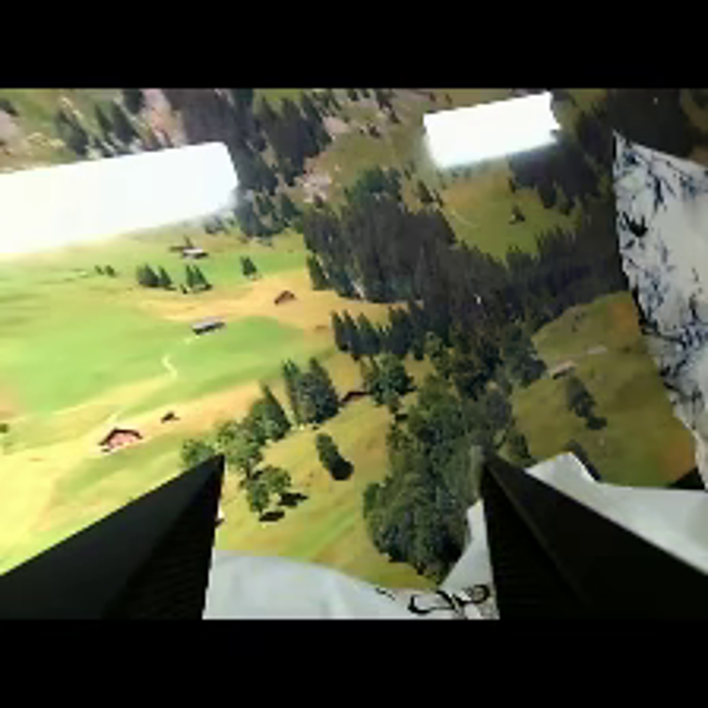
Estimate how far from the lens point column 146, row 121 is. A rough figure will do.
Depth: 21 inches.

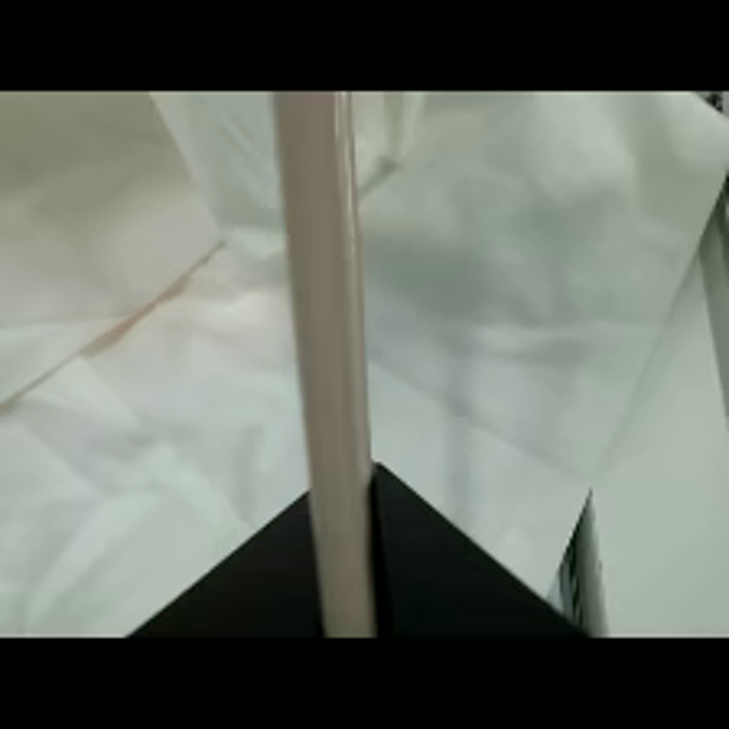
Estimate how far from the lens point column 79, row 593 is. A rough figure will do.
Depth: 9 inches.

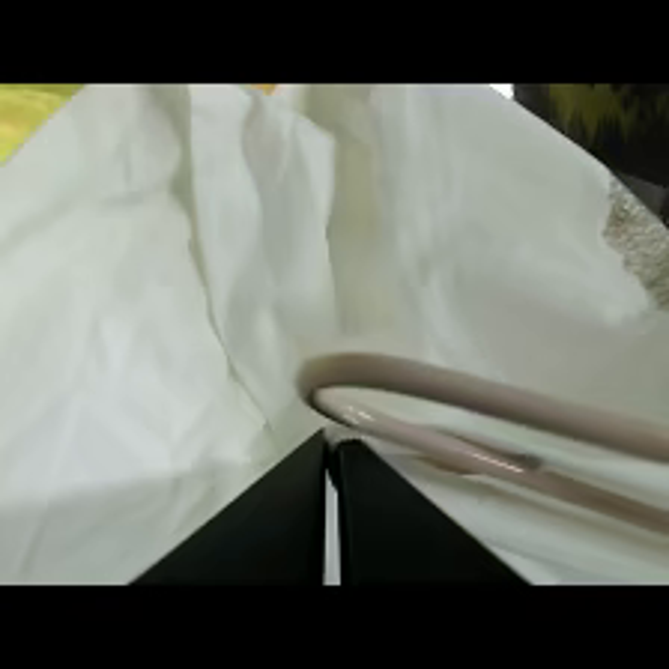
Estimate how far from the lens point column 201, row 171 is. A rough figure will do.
Depth: 11 inches.

